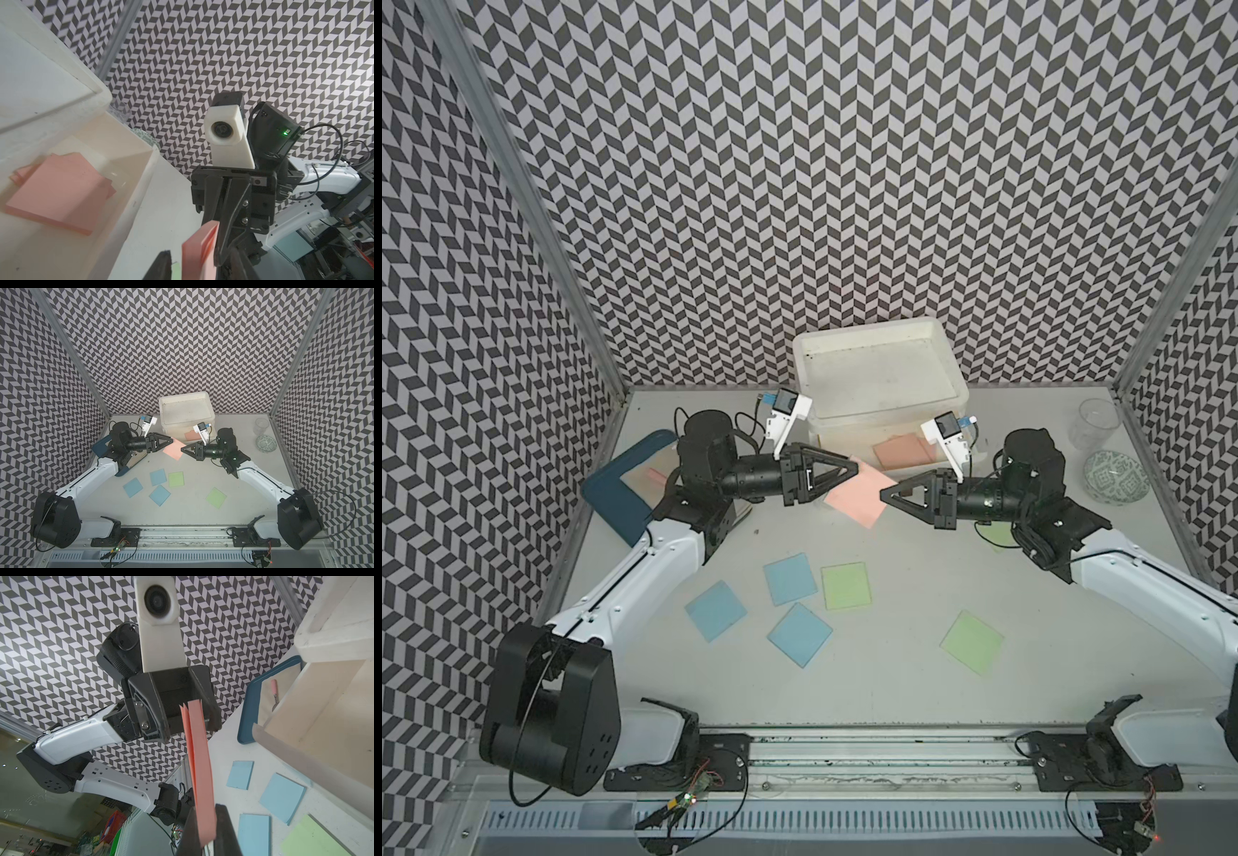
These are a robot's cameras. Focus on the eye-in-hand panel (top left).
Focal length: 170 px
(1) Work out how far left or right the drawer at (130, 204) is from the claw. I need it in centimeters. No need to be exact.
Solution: Close to 7cm left.
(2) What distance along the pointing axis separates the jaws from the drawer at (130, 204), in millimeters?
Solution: 83mm along the approach axis.
